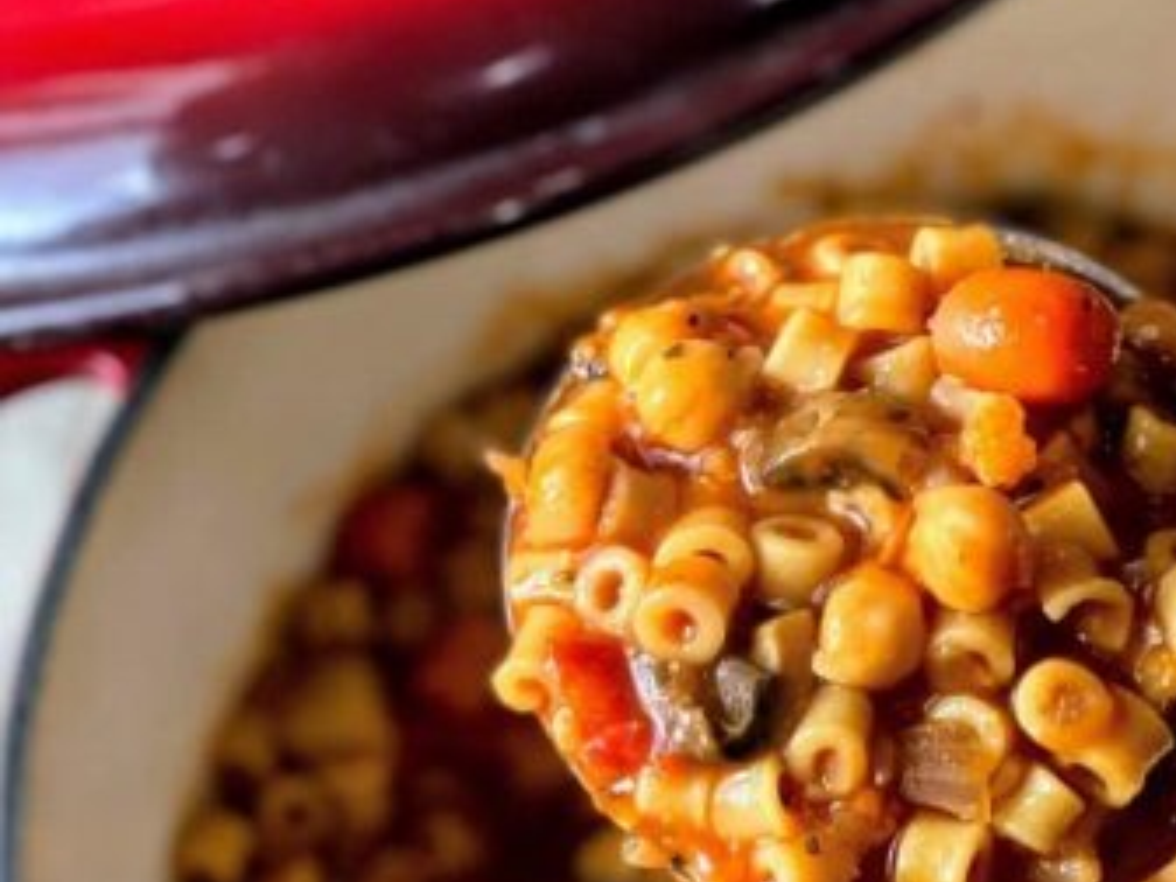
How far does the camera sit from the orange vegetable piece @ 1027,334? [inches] Approx. 16.9 in.
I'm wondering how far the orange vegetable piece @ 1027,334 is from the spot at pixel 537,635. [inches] Approx. 2.6 in.
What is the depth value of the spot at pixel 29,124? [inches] Approx. 18.3 in.
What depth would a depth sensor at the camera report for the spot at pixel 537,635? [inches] Approx. 17.2 in.
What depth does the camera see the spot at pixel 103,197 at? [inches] Approx. 18.2 in.
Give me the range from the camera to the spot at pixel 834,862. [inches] Approx. 16.8 in.
